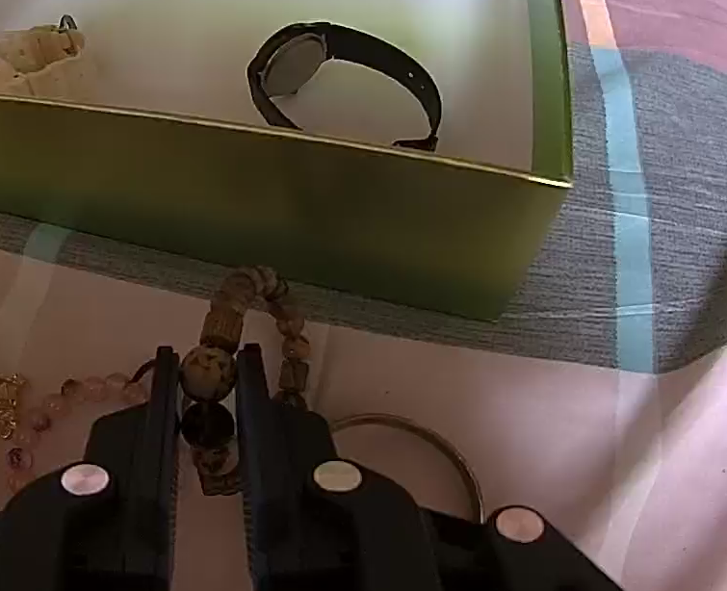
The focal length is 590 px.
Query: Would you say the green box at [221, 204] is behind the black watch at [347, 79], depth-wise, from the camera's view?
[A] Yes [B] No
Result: [B] No
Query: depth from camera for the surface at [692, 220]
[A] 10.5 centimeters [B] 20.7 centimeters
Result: [B] 20.7 centimeters
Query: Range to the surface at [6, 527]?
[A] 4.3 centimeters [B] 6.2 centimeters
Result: [B] 6.2 centimeters
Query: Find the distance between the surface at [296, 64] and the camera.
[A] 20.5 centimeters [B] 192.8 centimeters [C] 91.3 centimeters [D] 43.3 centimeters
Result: [A] 20.5 centimeters
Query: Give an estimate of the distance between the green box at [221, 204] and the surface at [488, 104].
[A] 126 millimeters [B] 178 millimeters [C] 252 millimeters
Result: [A] 126 millimeters
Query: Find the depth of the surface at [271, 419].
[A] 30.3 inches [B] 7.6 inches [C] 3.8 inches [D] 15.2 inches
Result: [C] 3.8 inches
